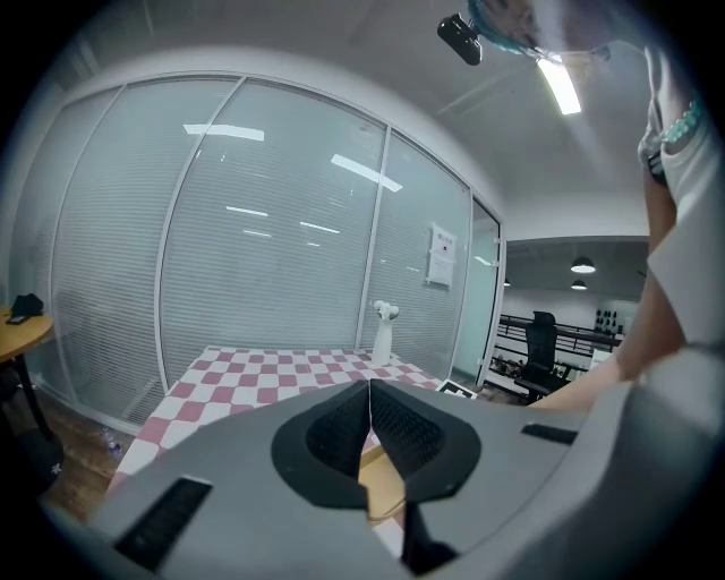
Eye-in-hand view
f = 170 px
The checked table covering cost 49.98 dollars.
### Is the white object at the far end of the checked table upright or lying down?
It is standing upright.

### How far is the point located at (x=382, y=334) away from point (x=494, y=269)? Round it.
Roughly 2.10 metres in a straight line.

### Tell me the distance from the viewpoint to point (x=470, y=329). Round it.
Point (x=470, y=329) sits about 1.76 metres away.

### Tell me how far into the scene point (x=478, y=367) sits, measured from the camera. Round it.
Maybe 1.97 metres.

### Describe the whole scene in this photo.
A gripper with dark jaws points towards a table with a pink and white checked top in an indoor office space. Behind the table is a glass partition with blinds, and a person's arm and part of their head can be seen on the right. A small round table stands on the left, and a room with hanging lamps lies beyond on the right.

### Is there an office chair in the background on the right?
Yes, a black office chair is visible there.

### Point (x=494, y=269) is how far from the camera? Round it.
I'd estimate 1.98 metres.

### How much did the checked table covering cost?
It cost 49.98 dollars.

